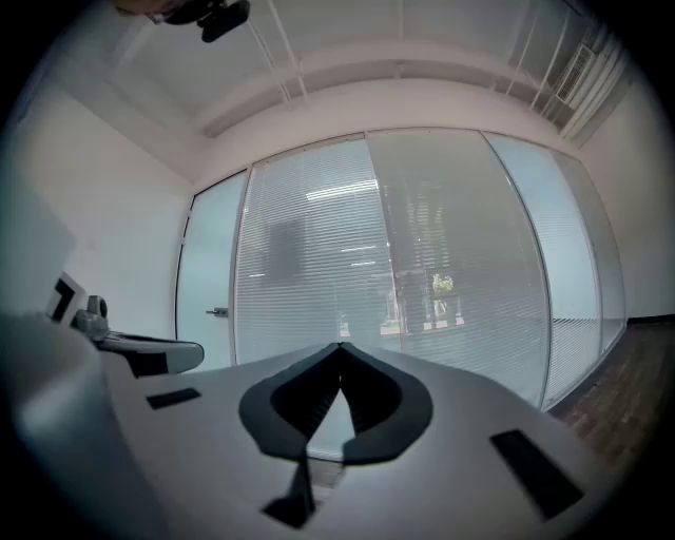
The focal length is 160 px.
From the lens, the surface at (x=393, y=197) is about 104.5 centimeters away.
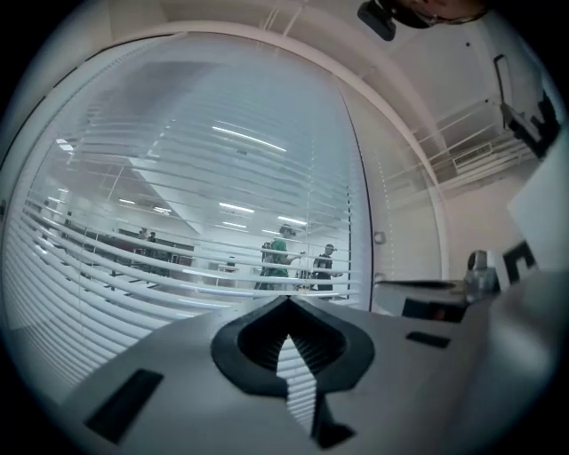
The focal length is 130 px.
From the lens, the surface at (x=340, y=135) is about 37.9 centimeters away.
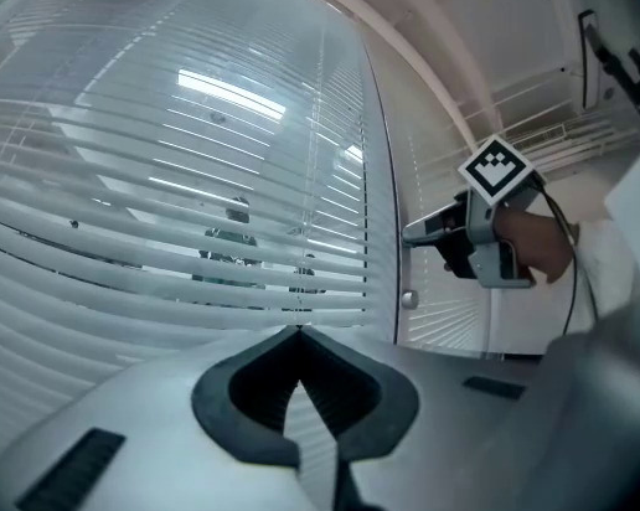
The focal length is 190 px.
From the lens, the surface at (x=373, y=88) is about 39.5 centimeters away.
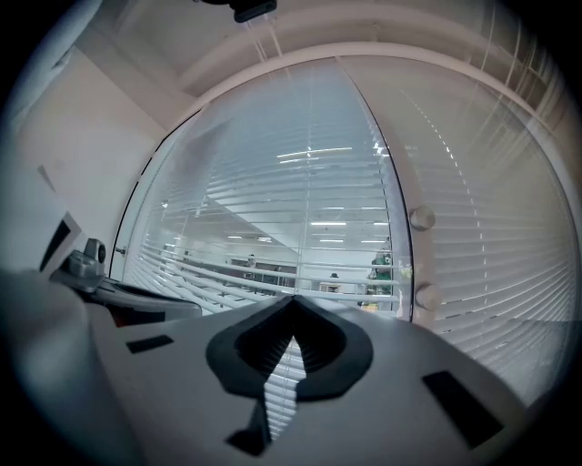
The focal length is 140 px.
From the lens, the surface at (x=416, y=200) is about 16.6 centimeters away.
